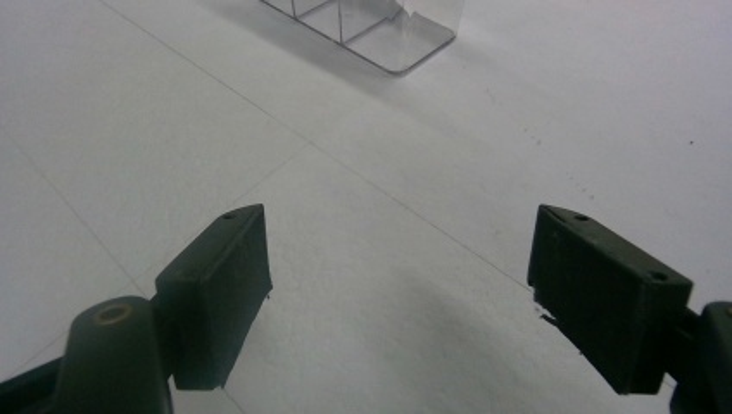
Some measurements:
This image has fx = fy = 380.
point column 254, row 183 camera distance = 166 millimetres
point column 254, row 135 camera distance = 182 millimetres
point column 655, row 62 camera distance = 214 millimetres
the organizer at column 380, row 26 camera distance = 234 millimetres
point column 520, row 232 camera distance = 152 millimetres
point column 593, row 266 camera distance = 75 millimetres
